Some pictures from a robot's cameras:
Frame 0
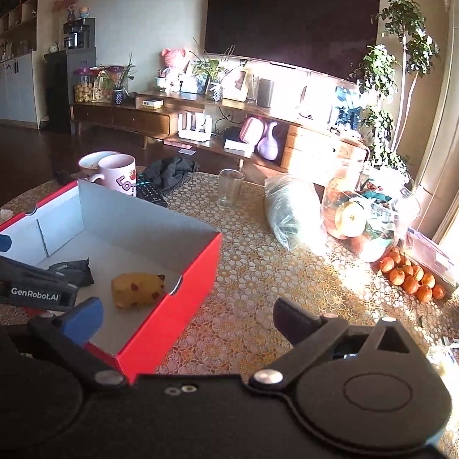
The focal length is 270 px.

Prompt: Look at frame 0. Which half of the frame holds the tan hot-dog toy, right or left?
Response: Left.

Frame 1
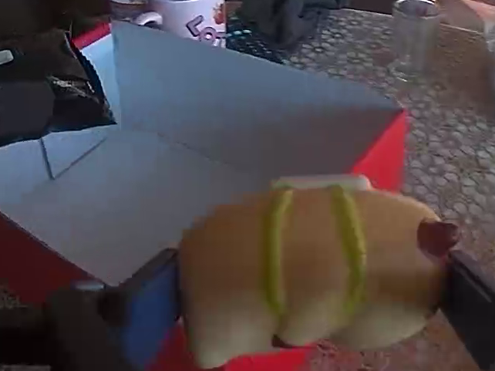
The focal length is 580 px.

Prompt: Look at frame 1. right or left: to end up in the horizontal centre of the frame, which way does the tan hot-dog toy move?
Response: Left.

